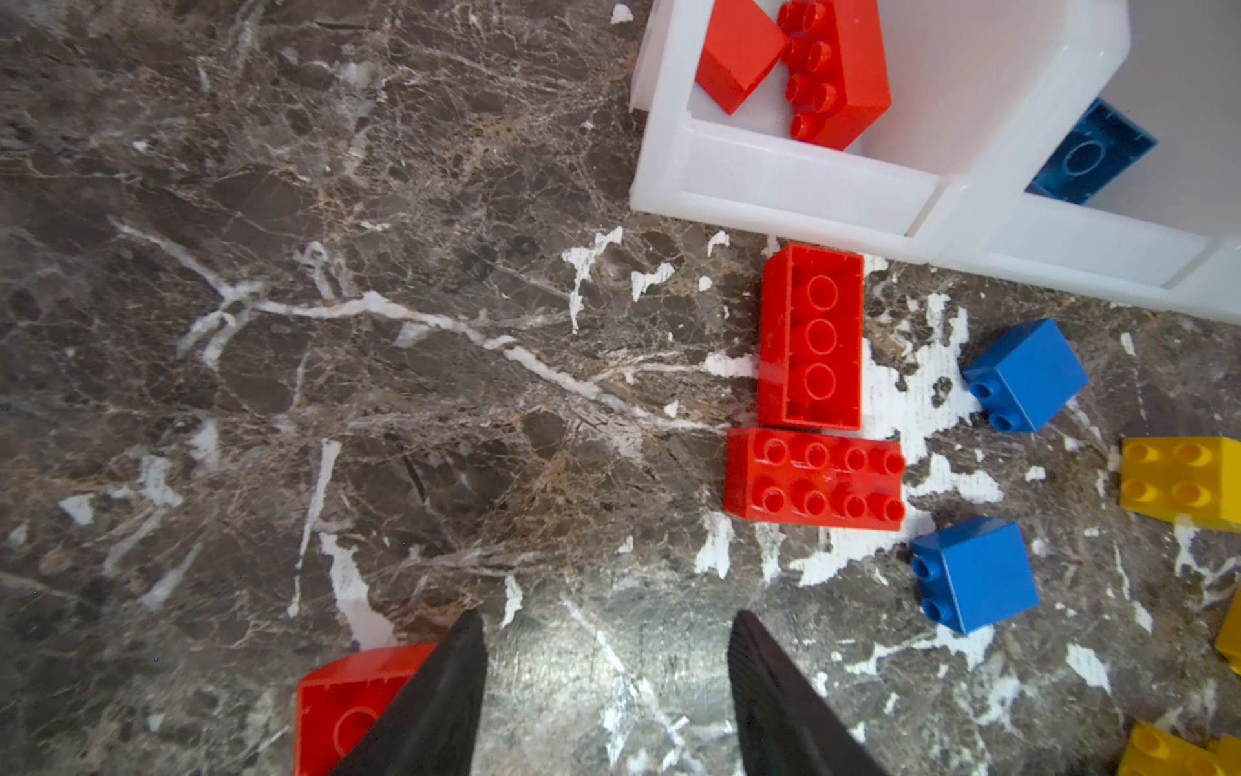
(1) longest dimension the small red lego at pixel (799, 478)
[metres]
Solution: 0.067 m
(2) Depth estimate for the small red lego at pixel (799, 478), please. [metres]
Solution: 0.162 m
